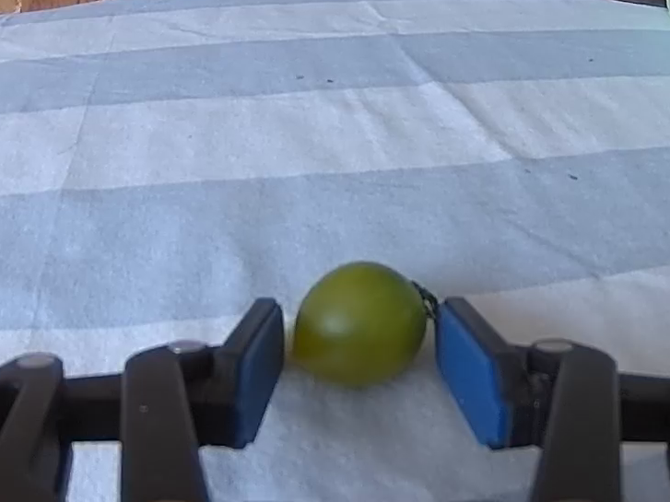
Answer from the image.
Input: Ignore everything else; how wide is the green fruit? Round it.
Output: 3 centimetres.
